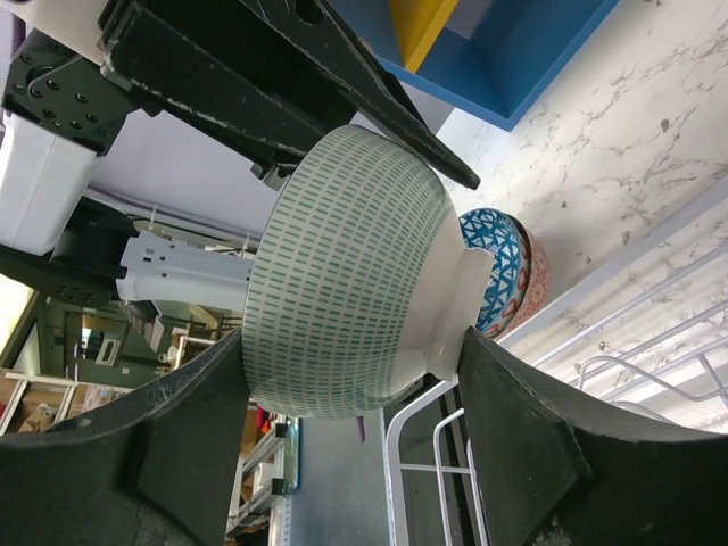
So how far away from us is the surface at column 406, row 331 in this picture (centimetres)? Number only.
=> 13.0
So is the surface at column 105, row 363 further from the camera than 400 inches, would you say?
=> No
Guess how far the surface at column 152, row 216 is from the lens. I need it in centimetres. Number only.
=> 81.1
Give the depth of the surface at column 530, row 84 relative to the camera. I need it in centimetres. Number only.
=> 45.5
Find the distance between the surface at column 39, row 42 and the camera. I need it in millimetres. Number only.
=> 230
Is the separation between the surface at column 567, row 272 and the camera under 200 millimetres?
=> No
